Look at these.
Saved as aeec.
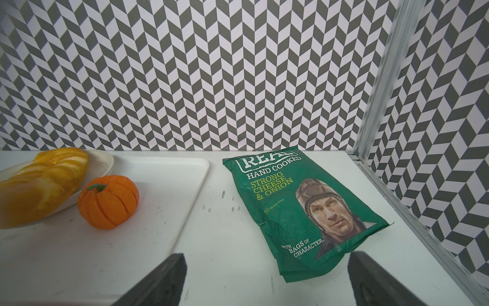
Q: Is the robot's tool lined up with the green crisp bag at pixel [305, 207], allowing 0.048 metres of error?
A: Nope.
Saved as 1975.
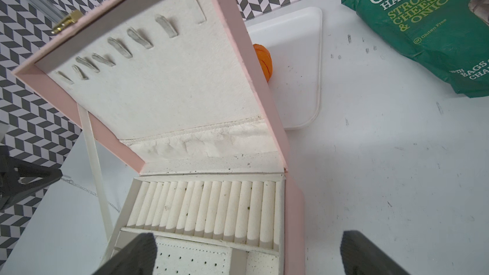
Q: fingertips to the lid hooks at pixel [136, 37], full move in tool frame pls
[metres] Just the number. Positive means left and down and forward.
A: [0.079, -0.078, 0.096]
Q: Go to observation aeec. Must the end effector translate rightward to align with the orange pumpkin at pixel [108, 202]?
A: Nope.
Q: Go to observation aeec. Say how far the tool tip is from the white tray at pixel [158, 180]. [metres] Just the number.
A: 0.338
